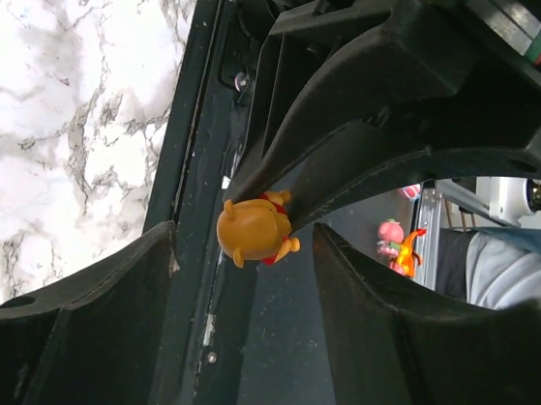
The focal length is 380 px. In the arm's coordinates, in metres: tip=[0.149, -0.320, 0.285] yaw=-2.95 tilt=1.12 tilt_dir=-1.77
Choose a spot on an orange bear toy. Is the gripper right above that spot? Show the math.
Orange bear toy: at (253, 229)
Going straight down, the gripper lands at: (242, 229)
Offset right in the image ≈ -0.005 m (measured parallel to the ground, though from here the point appears right of the landing spot)
Offset up in the image ≈ 0.000 m
Image right, in the arm's axes = (cos(yaw), sin(yaw)) = (cos(-2.95), sin(-2.95)) = (-0.982, -0.190)
Image up, in the arm's axes = (-sin(yaw), cos(yaw)) = (0.190, -0.982)
Move = offset right · image right + offset up · image up = -0.005 · (-0.982, -0.190) + 0.000 · (0.190, -0.982) = (0.005, 0.001) m
New position = tip + move = (0.149, -0.320) + (0.005, 0.001) = (0.154, -0.319) m
Length of the move = √(0.005² + 0.001²) = 0.005 m
Lined up (within 0.02 m)? 0.005 < 0.02, so yes
